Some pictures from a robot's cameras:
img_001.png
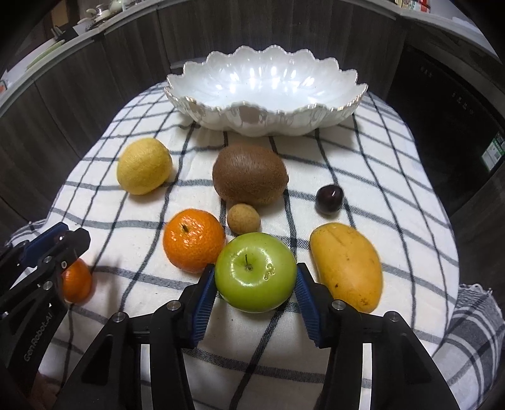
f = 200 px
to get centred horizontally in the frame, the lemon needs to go right.
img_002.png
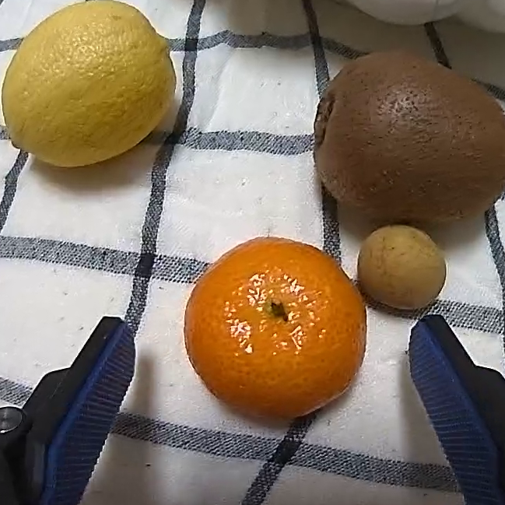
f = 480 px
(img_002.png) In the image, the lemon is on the left.
